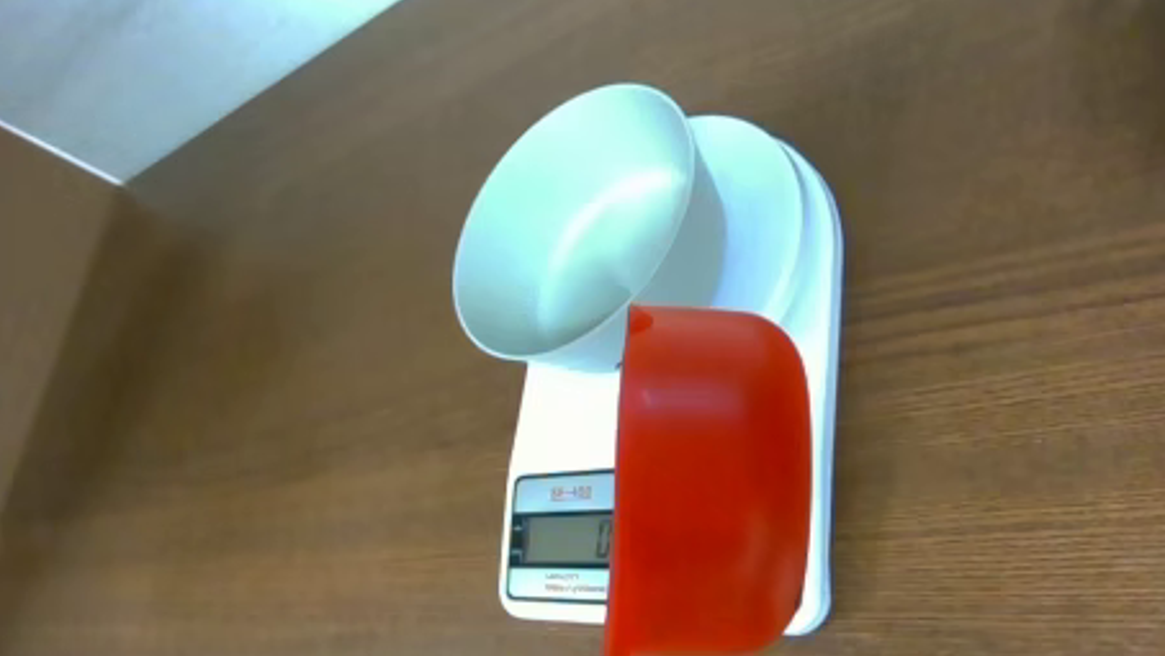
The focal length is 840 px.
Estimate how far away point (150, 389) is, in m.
0.726
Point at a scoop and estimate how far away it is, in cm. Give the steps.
Location: (713, 500)
Endpoints: (703, 654), (722, 313)
Size in pixels = √((722 - 703)² + (654 - 313)²) = 342 px
Physical size ≈ 4.2 cm
Depth = focal length · physical size / size in pixels = 840 · 4.2 / 342 = 10.3 cm
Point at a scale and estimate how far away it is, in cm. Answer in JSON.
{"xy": [780, 261], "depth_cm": 31.9}
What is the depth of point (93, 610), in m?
0.643
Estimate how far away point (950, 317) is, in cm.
30.9
